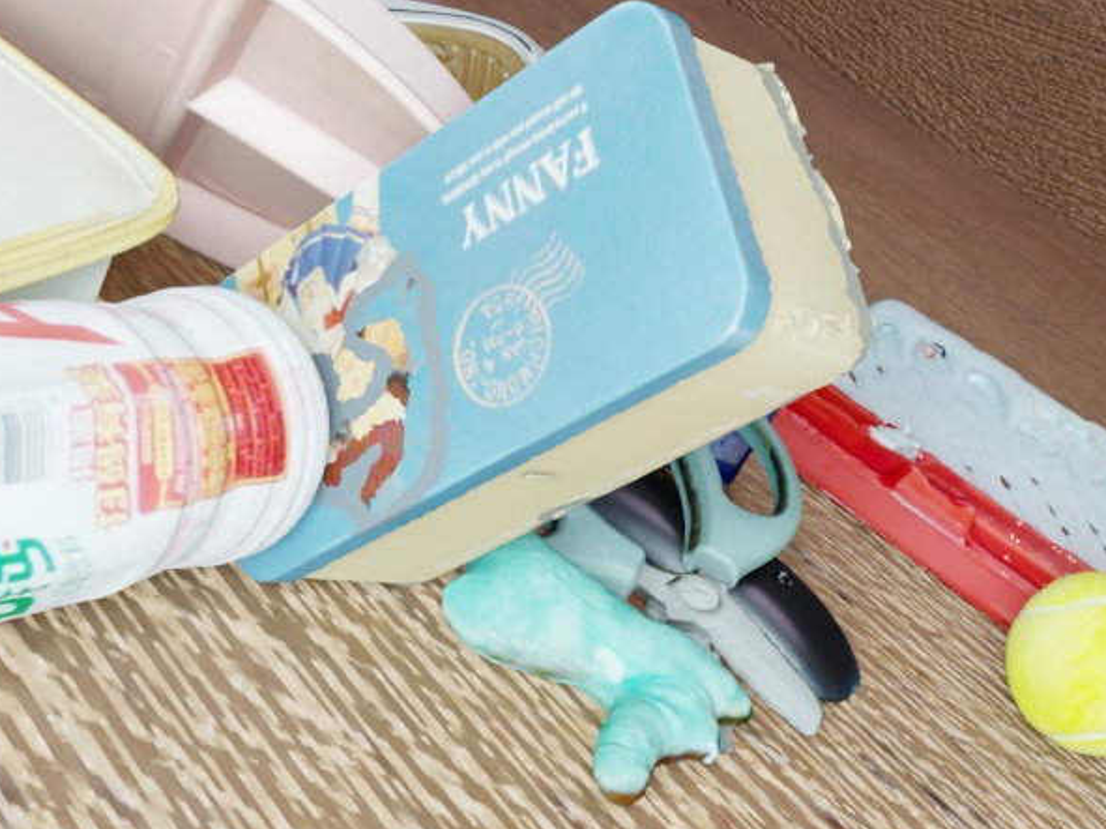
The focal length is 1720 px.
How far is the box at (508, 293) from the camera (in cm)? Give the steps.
Opposite edges: (243, 562), (852, 259)
True size ~ 16.6 cm
Size in the image = sqrt((852 - 243)**2 + (562 - 259)**2) = 680 px
Distance = focal length * true size / size in the image = 1720 * 16.6 / 680 = 42.0 cm
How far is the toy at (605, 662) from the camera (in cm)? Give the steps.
Opposite edges: (503, 545), (708, 762)
True size ~ 8.1 cm
Size in the image = sqrt((708 - 503)**2 + (762 - 545)**2) = 299 px
Distance = focal length * true size / size in the image = 1720 * 8.1 / 299 = 46.6 cm
